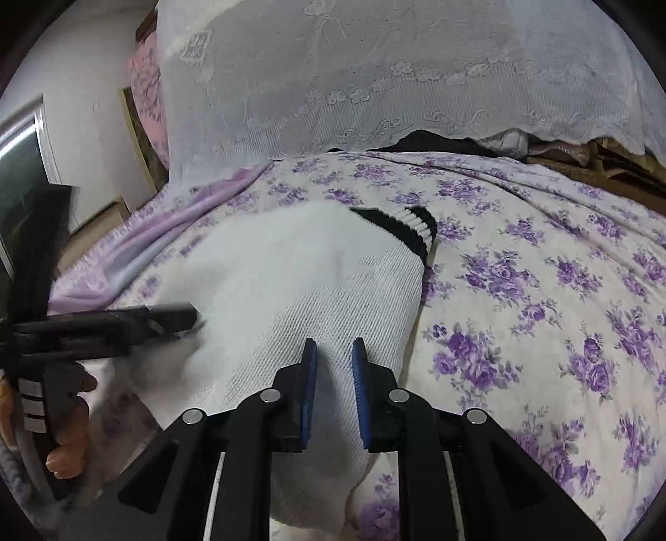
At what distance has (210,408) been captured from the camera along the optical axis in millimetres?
106

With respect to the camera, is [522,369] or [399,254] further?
[399,254]

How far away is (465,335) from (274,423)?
137mm

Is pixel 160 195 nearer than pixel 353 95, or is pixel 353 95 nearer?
pixel 353 95

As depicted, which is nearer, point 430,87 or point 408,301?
point 408,301

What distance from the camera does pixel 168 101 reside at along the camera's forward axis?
63.9 centimetres

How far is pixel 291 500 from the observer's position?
0.079 meters

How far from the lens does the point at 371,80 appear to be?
1.465ft

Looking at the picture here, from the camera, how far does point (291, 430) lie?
0.064 metres

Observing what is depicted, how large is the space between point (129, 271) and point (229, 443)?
0.412 metres

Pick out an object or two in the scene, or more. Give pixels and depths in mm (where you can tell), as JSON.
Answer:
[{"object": "black-striped ribbed hem", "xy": [416, 225], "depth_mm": 213}, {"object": "lilac satin sheet", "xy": [183, 221], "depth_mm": 425}, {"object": "white lace curtain", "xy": [416, 75]}, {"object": "window", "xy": [21, 167]}, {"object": "floral bedspread", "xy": [541, 291], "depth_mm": 161}, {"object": "small white knit garment", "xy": [291, 283], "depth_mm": 152}]

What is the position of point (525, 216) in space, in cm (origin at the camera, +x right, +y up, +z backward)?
(23.4, 8.2, -24.3)

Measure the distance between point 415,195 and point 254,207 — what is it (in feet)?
0.877

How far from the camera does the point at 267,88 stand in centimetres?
53.6

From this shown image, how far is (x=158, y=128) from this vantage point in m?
0.974

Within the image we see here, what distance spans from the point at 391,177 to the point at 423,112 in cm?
23.7

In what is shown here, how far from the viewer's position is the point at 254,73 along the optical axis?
51.1cm

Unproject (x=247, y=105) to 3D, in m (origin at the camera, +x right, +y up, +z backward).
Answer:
(-0.256, 0.521, -0.587)
